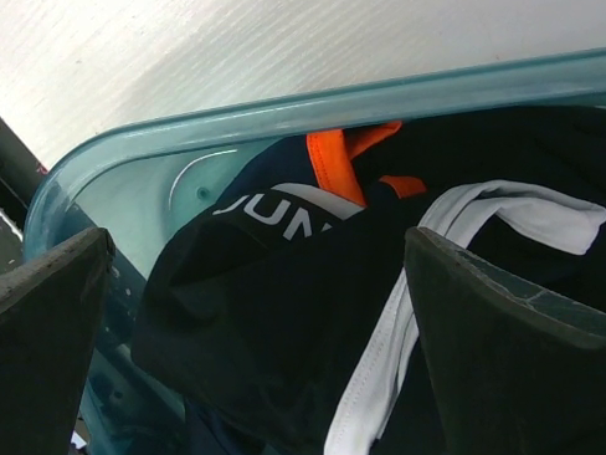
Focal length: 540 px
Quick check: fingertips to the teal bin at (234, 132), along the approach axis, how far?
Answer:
61 millimetres.
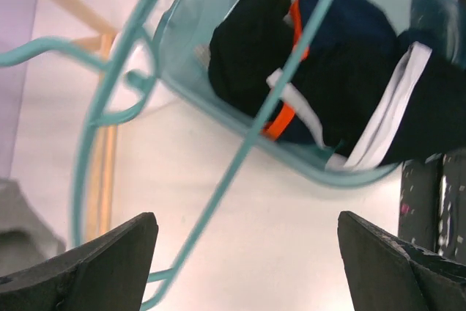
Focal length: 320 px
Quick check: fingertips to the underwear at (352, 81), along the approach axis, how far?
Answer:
212 millimetres.
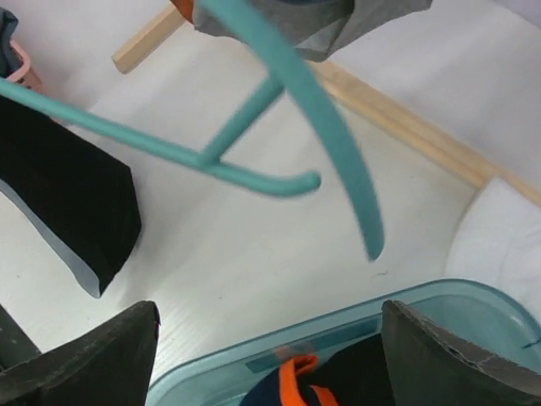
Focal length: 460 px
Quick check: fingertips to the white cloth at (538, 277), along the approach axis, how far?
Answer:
189 millimetres.
